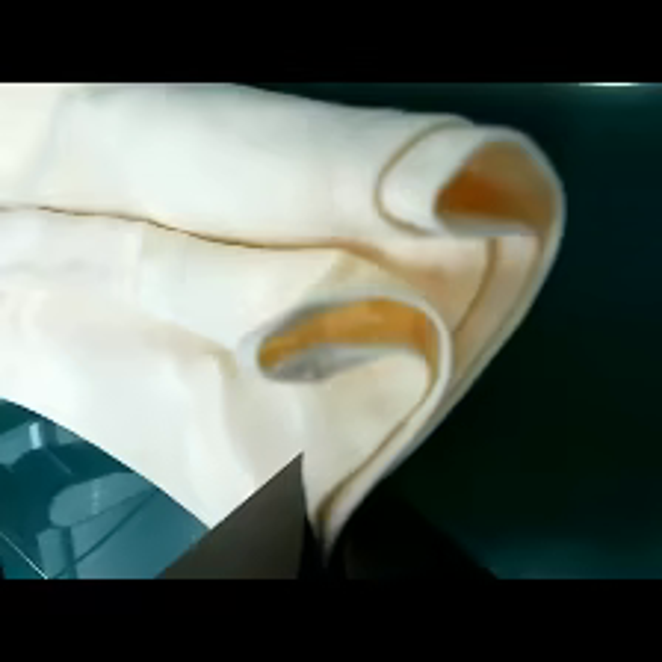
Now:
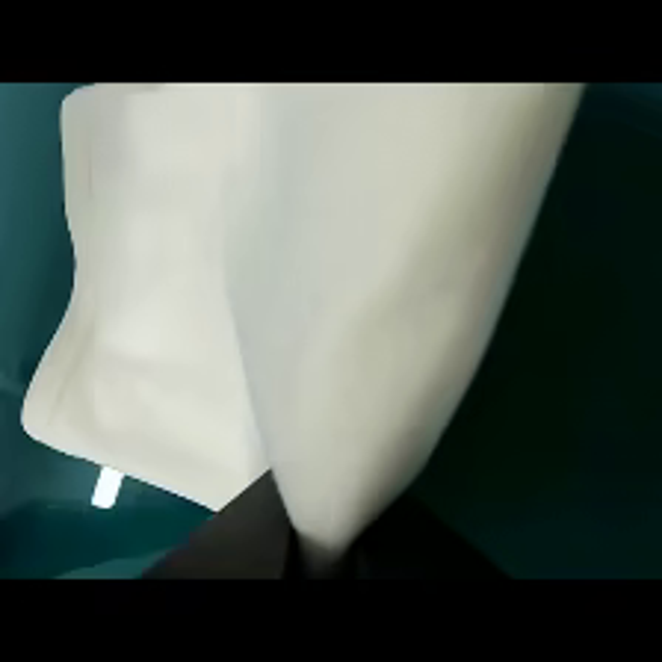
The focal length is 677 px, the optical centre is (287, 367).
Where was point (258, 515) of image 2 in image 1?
on the gripper
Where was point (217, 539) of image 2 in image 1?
on the gripper
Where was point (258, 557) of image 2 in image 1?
on the gripper
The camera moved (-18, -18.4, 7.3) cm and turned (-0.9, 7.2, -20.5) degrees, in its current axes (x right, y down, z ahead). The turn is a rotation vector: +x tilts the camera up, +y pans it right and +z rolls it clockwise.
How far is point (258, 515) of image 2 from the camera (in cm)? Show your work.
Same point in image 1: it moves with the camera, so can't triangulate
Depth ≈ 13.0 cm
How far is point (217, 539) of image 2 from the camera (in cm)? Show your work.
Same point in image 1: it moves with the camera, so can't triangulate
Depth ≈ 11.9 cm
